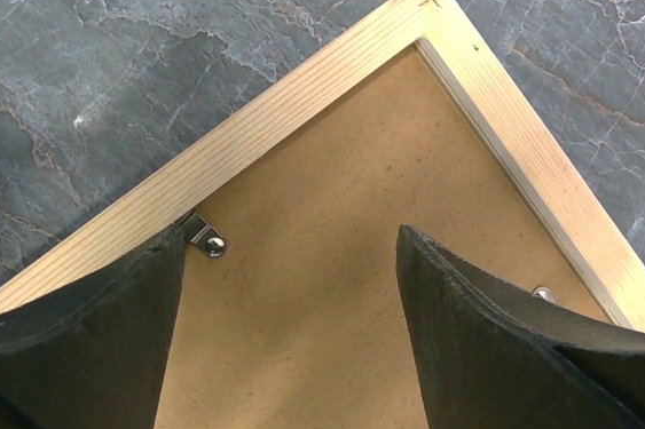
whats the distance to the brown backing board at column 290, row 378 from the gripper fingers
Roughly is fine. 5 cm.
Is the tool tip left of the small metal clip at column 203, row 235? Write 1 for yes and 0 for no. 0
